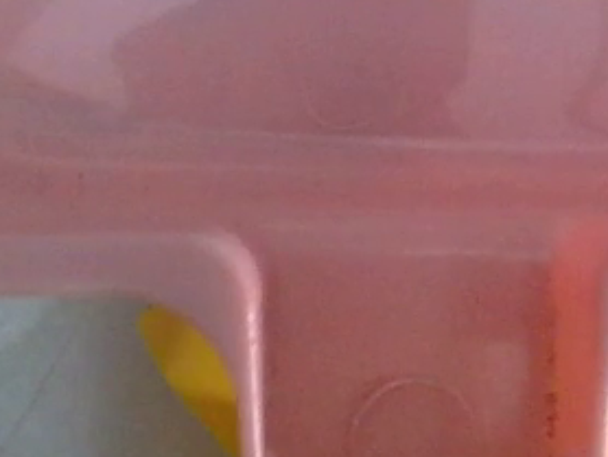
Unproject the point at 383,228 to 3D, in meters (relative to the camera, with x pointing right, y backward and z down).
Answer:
(0.006, -0.062, 0.000)

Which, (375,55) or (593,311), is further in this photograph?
(375,55)

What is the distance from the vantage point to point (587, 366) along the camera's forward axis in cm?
5.9

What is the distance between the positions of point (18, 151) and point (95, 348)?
2.3cm

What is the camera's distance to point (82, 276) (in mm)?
58

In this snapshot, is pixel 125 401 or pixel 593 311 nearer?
pixel 593 311

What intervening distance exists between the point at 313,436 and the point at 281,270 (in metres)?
0.01

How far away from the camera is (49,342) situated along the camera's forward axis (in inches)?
3.77

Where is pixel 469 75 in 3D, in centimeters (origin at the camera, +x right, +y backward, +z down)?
(1.7, -8.6, -1.6)

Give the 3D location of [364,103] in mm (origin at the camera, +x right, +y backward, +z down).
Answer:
(6, -87, -13)

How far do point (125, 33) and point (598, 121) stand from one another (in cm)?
4.9

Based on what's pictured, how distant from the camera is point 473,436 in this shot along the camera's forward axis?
0.06 metres

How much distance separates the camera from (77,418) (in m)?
0.10

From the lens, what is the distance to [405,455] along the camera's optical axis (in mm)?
64

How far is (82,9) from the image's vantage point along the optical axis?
8.7 centimetres

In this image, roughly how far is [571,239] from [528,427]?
0.01 metres

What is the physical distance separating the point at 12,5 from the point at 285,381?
4.8 centimetres

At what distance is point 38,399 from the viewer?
0.10 meters

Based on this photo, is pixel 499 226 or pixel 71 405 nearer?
pixel 499 226

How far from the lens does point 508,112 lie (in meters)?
0.09
